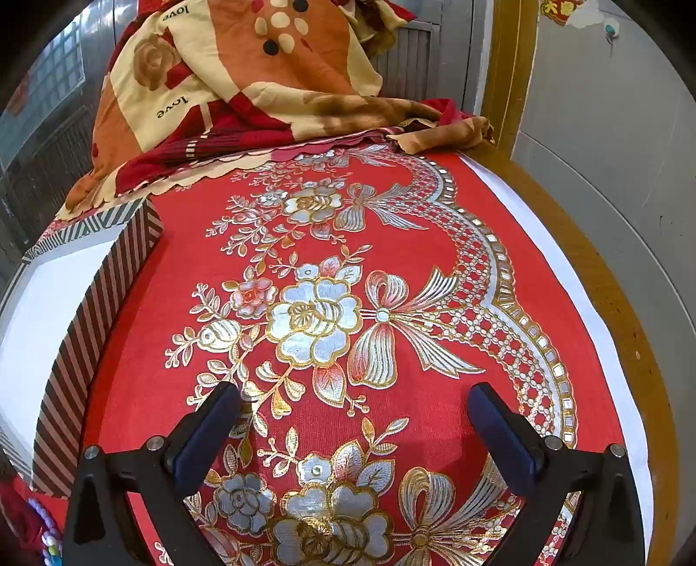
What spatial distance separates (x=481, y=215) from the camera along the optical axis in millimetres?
195

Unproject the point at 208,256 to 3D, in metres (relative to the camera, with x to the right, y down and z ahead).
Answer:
(-0.101, -0.037, 0.169)

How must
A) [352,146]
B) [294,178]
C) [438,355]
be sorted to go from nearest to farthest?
[438,355] → [294,178] → [352,146]

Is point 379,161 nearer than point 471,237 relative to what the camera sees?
No

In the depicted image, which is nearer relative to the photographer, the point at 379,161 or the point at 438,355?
the point at 438,355

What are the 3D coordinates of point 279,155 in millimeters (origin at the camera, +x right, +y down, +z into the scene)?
(-81, -176, 263)

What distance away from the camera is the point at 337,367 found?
12.3cm

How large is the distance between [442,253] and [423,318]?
2.17 inches

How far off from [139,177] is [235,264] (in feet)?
0.915

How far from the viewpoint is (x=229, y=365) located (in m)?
0.122

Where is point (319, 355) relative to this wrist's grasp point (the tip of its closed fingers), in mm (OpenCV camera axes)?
(-16, -15, -3)

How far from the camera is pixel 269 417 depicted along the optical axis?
0.108 metres

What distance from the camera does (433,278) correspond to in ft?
0.504

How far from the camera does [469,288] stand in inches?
5.88

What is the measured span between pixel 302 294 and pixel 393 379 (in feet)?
0.223

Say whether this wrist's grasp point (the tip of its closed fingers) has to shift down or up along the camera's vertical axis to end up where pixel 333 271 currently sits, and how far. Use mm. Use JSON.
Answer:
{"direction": "up", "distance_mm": 59}

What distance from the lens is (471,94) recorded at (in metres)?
0.427

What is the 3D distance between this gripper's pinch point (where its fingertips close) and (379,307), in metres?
0.042

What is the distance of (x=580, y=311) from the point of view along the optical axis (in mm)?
136

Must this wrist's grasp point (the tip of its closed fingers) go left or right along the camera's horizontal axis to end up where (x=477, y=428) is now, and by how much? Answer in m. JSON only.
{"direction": "right", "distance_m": 0.051}

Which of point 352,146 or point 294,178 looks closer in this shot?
point 294,178

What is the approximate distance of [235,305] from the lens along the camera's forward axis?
144 mm

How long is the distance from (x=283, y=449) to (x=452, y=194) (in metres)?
0.229

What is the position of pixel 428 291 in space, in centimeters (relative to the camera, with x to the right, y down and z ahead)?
(4.4, -1.0, 14.8)

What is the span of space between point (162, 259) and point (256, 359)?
5.04 inches

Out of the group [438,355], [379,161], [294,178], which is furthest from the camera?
[379,161]

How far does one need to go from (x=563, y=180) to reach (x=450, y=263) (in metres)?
0.483
